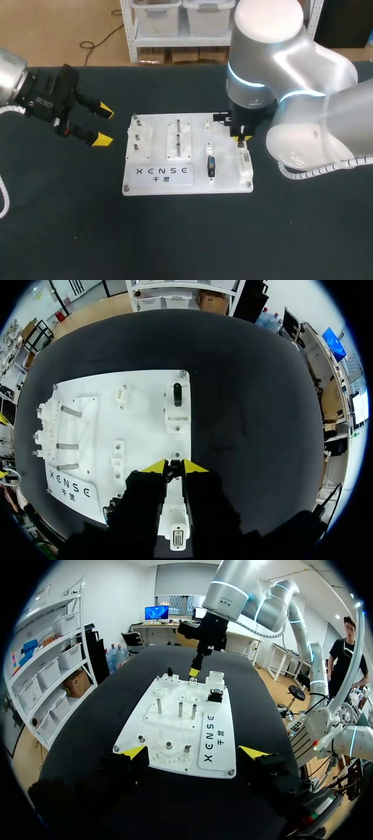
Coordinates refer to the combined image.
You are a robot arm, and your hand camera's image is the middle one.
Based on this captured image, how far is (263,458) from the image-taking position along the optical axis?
0.154 metres

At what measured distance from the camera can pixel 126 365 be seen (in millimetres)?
183

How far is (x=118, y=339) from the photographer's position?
200mm

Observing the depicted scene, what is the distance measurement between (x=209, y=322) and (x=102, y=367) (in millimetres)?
251

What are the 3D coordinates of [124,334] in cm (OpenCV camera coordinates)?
(-11.9, -17.7, 20.4)

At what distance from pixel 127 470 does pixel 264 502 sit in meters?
0.228

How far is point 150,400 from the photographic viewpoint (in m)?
0.162

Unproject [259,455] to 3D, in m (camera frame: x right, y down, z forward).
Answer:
(0.124, 0.061, 0.155)

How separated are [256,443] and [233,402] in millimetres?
73

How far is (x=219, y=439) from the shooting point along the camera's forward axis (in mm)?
160

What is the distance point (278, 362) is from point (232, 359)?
0.470 feet

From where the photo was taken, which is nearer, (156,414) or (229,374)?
(156,414)

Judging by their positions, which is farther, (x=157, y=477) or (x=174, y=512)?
(x=174, y=512)

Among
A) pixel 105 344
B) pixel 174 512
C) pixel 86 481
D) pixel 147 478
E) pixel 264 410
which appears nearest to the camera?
pixel 147 478

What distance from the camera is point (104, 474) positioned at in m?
0.134

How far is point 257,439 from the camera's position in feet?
0.527

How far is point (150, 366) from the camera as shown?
183mm

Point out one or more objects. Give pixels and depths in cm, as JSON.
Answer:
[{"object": "black plug", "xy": [178, 394], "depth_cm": 11.8}, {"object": "white holder", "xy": [175, 514], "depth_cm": 10.0}]
